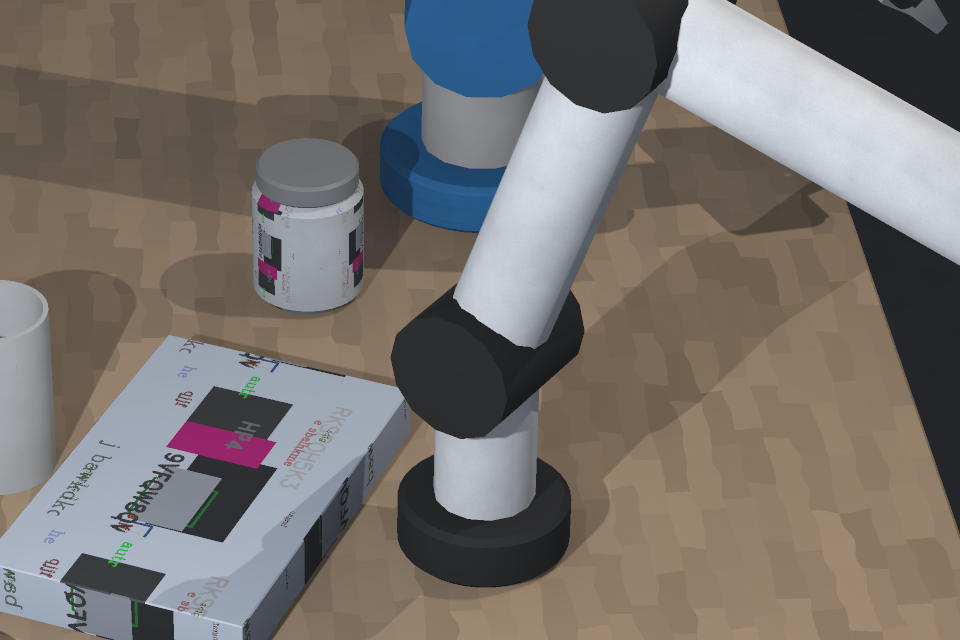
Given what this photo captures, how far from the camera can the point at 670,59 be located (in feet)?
5.994

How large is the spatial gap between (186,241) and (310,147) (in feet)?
0.430

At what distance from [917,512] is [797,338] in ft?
0.634

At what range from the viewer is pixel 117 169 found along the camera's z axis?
244.0 cm

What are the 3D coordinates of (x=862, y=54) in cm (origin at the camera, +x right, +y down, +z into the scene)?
(47.5, -33.0, 449.0)

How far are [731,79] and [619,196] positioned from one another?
60.2 centimetres

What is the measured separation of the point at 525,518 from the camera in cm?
205.7

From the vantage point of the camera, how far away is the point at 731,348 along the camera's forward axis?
7.452ft

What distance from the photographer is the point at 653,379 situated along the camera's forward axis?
224.0 centimetres

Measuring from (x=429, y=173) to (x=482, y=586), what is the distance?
407 mm

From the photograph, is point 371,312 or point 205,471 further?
point 371,312

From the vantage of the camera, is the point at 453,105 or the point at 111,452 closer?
the point at 111,452

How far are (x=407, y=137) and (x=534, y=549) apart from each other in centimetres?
45.0

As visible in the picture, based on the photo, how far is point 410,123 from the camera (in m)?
2.430

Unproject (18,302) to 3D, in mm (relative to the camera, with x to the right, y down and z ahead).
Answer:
(-271, -10, 2123)

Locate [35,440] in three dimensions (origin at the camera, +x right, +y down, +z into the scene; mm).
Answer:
(-260, 71, 2117)

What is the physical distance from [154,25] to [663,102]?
37.7 cm

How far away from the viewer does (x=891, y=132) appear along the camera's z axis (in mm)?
1815

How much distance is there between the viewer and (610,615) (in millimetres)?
2040

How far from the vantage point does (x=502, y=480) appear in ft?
6.697
